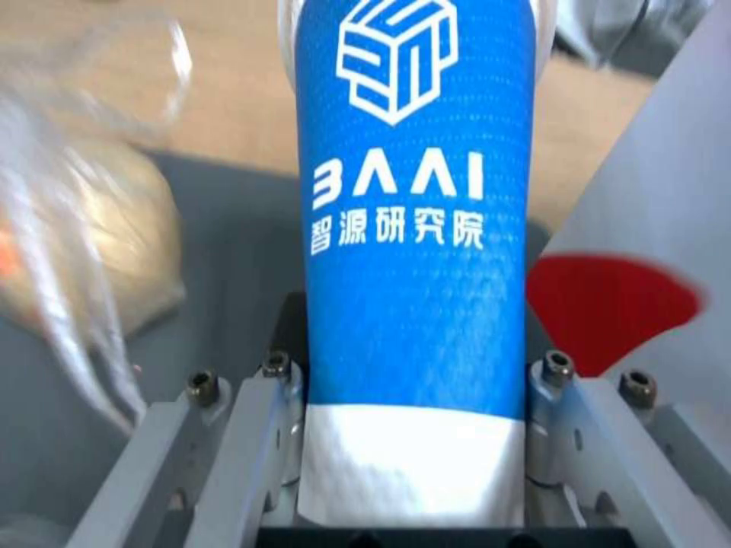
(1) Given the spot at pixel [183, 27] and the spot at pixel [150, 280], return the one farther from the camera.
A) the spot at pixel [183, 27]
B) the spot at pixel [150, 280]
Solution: A)
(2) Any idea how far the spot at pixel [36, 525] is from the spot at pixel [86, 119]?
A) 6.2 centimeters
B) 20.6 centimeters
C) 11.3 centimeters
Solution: B)
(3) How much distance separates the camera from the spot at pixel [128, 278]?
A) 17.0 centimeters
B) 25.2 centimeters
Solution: A)
